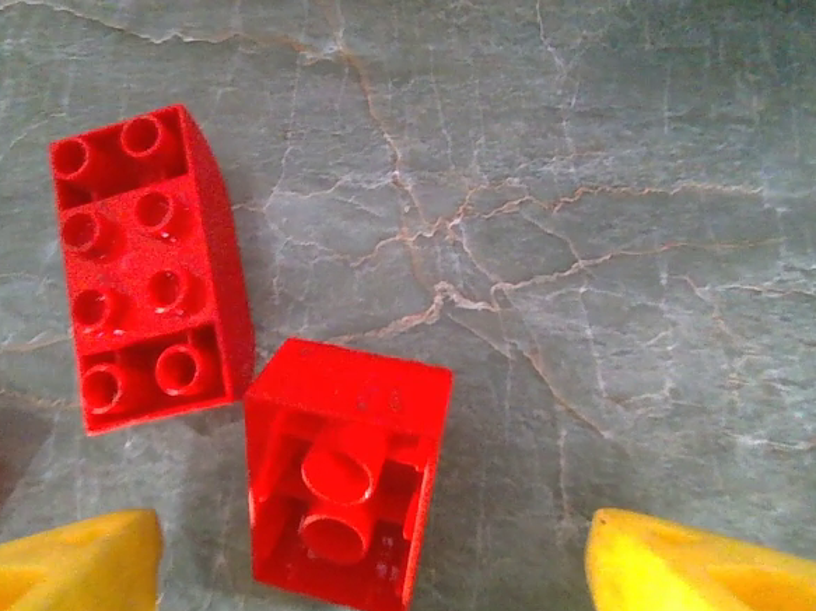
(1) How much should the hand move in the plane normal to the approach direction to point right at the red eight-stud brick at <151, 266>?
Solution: Shift 1.8 in to the left and 1.4 in up.
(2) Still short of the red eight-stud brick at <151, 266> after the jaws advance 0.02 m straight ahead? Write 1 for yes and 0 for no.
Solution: 1
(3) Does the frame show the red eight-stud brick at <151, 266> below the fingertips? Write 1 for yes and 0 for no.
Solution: 0.
